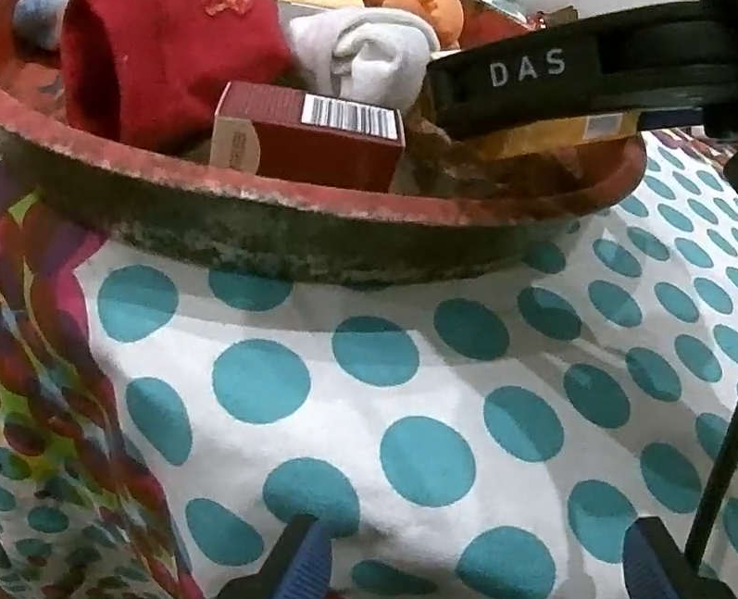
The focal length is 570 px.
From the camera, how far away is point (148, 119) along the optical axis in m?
0.172

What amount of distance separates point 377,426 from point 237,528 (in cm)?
4.7

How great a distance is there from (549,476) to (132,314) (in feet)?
0.397

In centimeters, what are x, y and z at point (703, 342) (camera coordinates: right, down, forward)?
(13.8, 1.5, 20.7)

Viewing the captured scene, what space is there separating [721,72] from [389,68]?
128 mm

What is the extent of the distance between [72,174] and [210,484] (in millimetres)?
92

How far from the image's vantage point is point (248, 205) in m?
0.135

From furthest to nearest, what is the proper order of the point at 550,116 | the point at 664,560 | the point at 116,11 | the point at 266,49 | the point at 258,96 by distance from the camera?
the point at 266,49, the point at 258,96, the point at 116,11, the point at 550,116, the point at 664,560

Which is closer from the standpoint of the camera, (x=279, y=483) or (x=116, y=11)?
(x=279, y=483)

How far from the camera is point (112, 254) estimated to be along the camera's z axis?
6.16 inches

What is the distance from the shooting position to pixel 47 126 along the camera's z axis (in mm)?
128

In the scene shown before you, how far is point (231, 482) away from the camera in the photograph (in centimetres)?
13.5

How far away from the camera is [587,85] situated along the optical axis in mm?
114

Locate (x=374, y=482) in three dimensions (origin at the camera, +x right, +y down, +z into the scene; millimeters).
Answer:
(1, 43, 130)

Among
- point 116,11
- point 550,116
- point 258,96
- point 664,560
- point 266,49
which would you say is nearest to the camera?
point 664,560

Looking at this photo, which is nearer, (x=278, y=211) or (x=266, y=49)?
(x=278, y=211)

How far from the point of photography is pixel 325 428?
13.6 cm

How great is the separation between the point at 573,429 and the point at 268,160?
127mm

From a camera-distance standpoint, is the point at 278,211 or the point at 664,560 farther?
the point at 278,211

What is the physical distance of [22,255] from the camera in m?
0.161

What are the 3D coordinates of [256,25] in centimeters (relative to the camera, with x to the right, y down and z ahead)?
(-5.0, -11.2, 21.3)

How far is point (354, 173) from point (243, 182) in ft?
0.207

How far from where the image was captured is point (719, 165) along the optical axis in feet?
1.303
